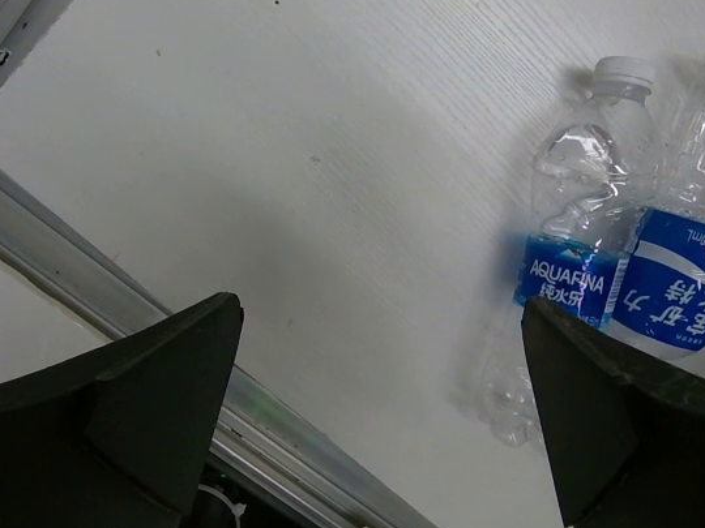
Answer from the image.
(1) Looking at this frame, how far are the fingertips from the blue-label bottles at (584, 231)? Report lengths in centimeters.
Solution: 21.4 centimetres
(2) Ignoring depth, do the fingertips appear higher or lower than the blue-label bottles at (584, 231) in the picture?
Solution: lower
